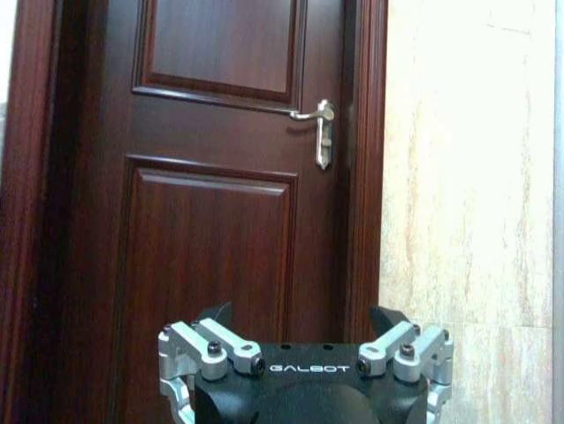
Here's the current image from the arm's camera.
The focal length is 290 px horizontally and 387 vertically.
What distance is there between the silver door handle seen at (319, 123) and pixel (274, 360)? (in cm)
~74 cm
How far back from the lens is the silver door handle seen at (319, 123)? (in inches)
~33 in
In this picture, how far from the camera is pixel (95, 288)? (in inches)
~30 in
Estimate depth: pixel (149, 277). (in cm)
~78 cm
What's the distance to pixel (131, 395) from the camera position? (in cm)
~76 cm
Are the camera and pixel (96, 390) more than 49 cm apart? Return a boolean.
true
